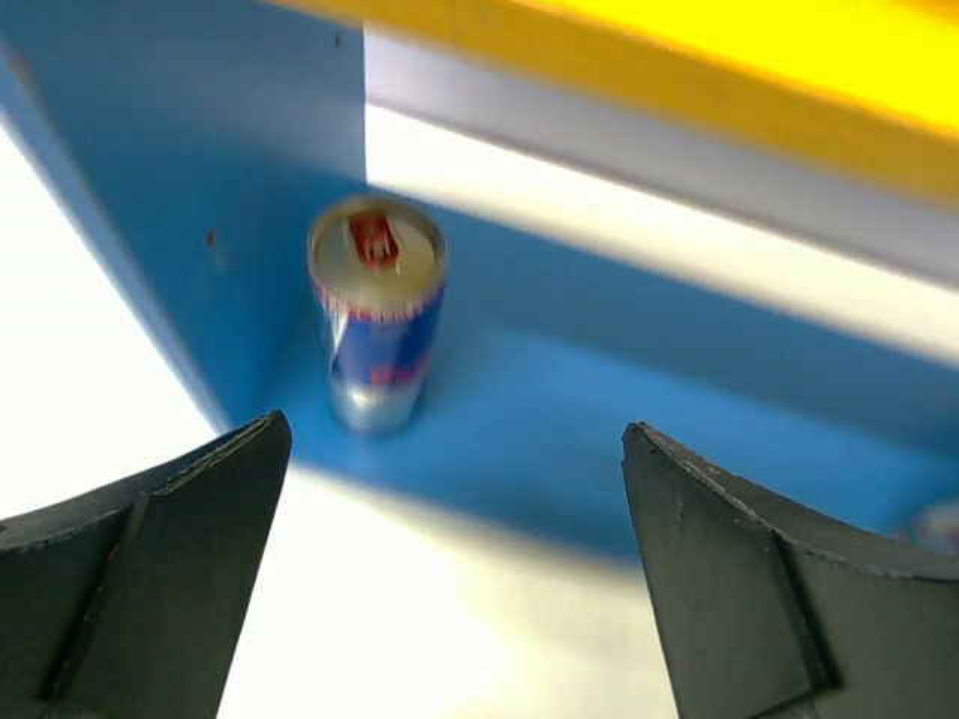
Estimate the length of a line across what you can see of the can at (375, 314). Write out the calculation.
Physical span ≈ 4.6 cm
Endpoints: (318, 314), (438, 314)
Apparent span = 438 - 318 = 120 px
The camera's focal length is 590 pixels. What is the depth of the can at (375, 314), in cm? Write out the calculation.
Distance = focal length · physical span / apparent span = 590 · 4.6 / 120 = 22.6 cm
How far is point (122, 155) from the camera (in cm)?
15.6
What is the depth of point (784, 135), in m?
0.09
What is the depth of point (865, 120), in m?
0.09
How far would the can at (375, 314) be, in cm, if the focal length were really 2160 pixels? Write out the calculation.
Distance = focal length · physical span / apparent span = 2160 · 4.6 / 120 = 82.8 cm
